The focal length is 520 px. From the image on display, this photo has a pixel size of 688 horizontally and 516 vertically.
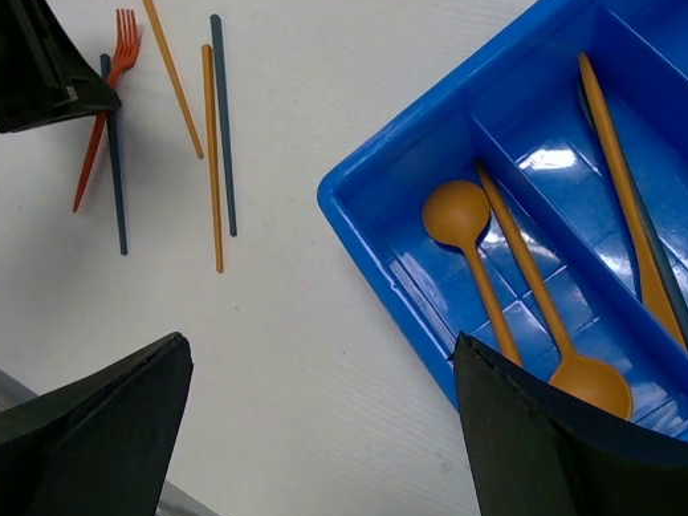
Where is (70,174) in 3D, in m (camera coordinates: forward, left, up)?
(0.458, 0.240, 0.073)

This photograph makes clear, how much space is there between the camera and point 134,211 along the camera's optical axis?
424mm

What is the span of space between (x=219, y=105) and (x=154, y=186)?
8.3 centimetres

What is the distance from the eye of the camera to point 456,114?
0.272 meters

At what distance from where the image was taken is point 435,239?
326mm

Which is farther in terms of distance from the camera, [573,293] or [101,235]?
[101,235]

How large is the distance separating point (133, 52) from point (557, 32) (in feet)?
1.166

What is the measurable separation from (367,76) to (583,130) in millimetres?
151

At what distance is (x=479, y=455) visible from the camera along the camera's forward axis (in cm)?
11.9

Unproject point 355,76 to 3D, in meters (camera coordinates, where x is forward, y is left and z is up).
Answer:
(0.378, -0.009, 0.129)

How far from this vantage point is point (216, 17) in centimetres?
43.1

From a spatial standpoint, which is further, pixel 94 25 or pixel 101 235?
pixel 94 25

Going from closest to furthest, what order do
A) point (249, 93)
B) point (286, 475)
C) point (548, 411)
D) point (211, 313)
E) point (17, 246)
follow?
point (548, 411), point (286, 475), point (211, 313), point (249, 93), point (17, 246)

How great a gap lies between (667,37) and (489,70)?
131mm

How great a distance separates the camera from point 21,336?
0.441 metres

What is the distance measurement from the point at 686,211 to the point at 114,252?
0.400 meters

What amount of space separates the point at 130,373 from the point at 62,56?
359 millimetres

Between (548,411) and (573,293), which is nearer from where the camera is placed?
(548,411)

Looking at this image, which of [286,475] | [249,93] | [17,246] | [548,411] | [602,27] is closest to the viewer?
[548,411]

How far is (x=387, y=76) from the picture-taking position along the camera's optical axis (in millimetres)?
369

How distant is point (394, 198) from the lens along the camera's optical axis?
1.011 ft

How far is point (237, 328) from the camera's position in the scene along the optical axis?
36.8 centimetres

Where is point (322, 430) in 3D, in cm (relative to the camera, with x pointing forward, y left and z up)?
(33.1, 1.4, -11.2)
